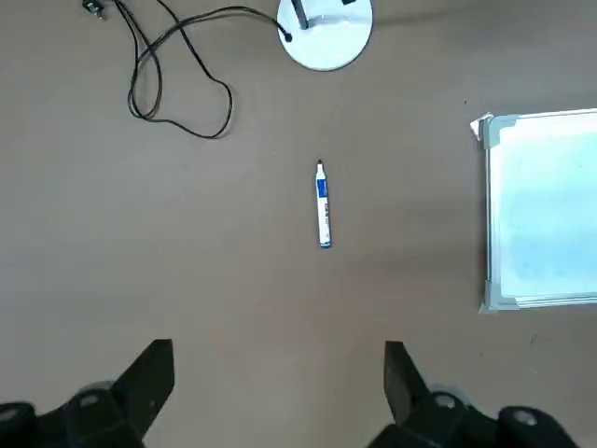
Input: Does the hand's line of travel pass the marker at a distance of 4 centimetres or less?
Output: no
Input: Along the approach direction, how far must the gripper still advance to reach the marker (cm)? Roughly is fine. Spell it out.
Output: forty-one centimetres
